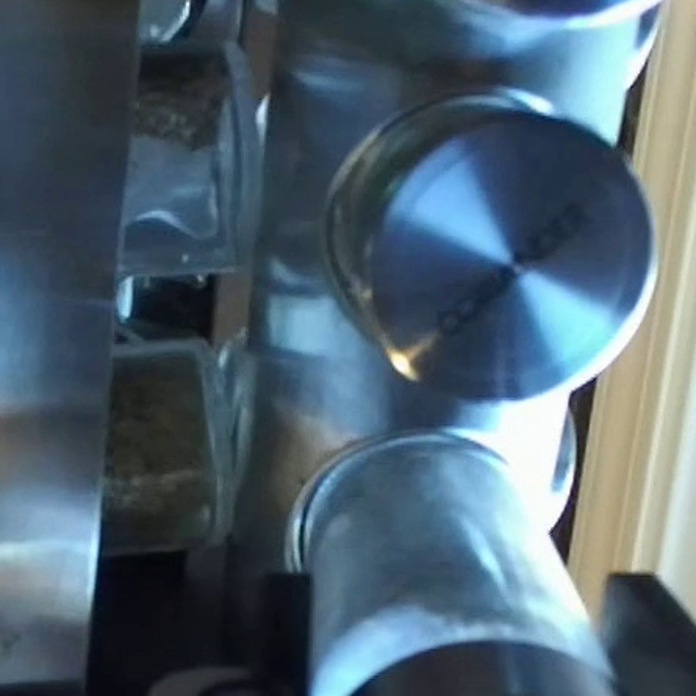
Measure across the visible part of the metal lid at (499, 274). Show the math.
True size ≈ 5.3 cm
Endpoints: (452, 98), (531, 394)
Apparent size = √((531 − 452)² + (394 − 98)²) = 306 px
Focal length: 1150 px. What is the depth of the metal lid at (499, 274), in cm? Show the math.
Depth = focal length × true size / apparent size = 1150 × 5.3 / 306 = 19.9 cm
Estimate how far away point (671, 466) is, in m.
0.641
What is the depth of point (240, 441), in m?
0.245
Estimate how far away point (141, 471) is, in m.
0.238
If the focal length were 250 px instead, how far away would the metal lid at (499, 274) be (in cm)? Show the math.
Depth = focal length × true size / apparent size = 250 × 5.3 / 306 = 4.3 cm
